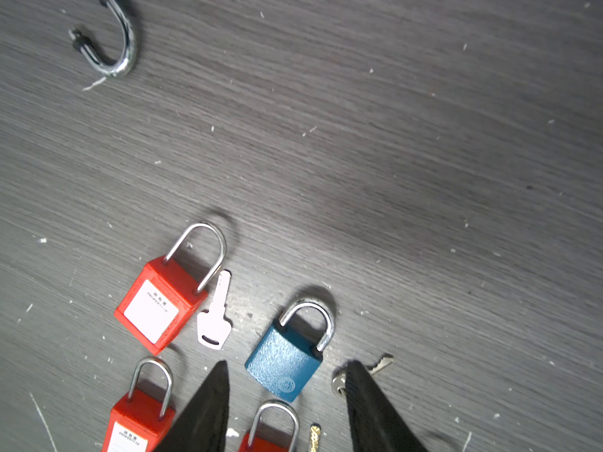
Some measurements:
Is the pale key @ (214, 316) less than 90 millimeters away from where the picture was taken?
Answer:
no
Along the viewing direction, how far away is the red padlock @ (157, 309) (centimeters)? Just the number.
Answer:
15.2
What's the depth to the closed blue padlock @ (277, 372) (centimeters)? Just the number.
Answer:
15.3
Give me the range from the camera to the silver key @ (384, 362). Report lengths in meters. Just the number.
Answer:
0.156
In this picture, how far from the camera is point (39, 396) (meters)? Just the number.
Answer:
0.205
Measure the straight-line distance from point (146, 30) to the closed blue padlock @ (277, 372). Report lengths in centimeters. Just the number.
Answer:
20.8
